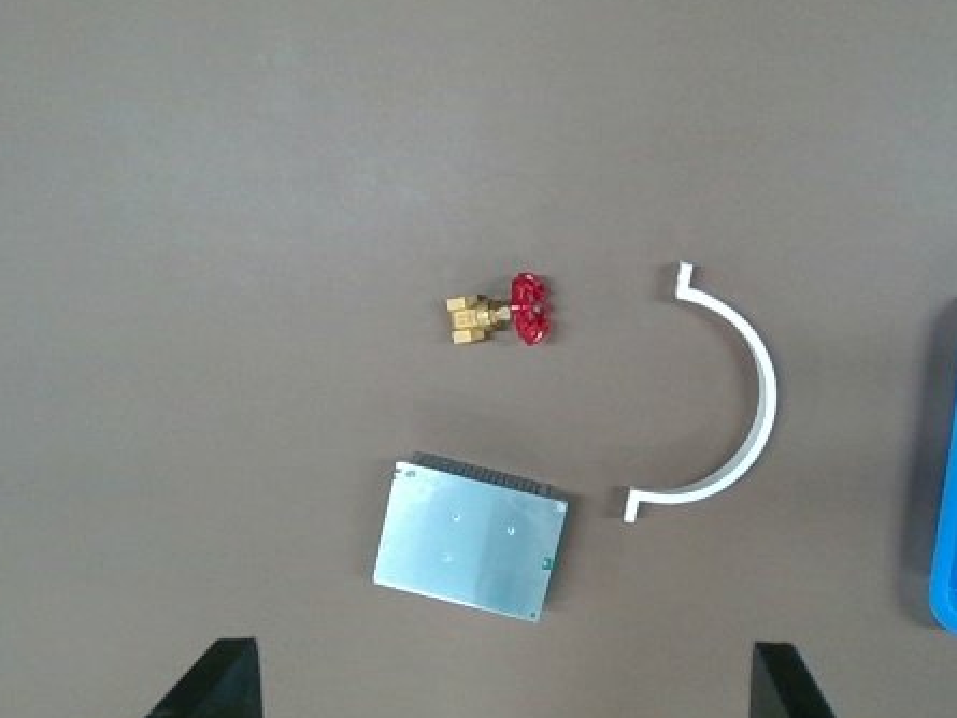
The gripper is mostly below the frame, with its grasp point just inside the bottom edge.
(1) The gripper tips — how far from the red valve?
[A] 106cm
[B] 44cm
[C] 68cm
[D] 165cm
Solution: [B] 44cm
